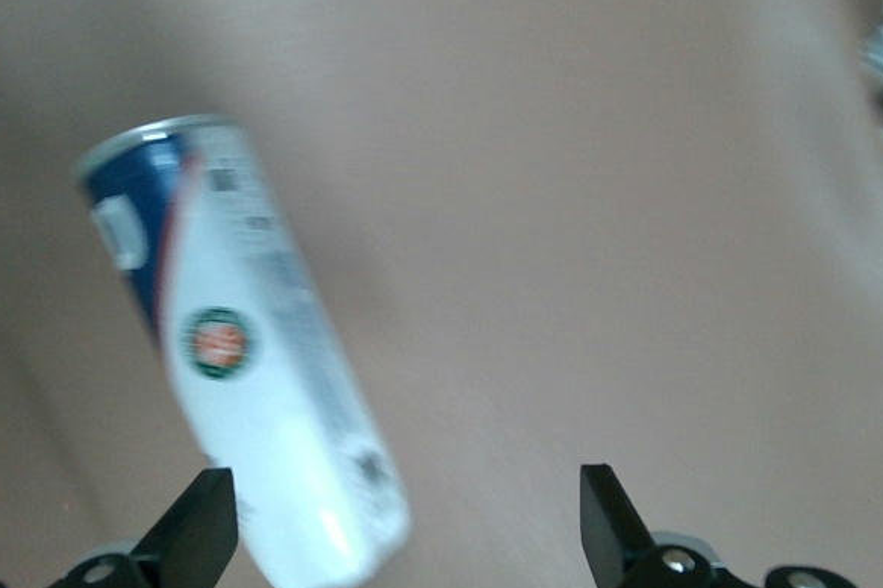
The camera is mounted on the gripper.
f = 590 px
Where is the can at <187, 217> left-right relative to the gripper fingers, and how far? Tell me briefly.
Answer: Relative to the jaws, the side-to-side position of the can at <187, 217> is 8.9 cm left.
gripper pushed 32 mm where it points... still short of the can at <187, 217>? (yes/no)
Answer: yes
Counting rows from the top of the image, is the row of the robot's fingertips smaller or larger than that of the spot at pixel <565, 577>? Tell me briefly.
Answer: The row number is smaller for the robot's fingertips.
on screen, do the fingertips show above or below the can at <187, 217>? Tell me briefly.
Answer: The fingertips appear below the can at <187, 217> in the photo.
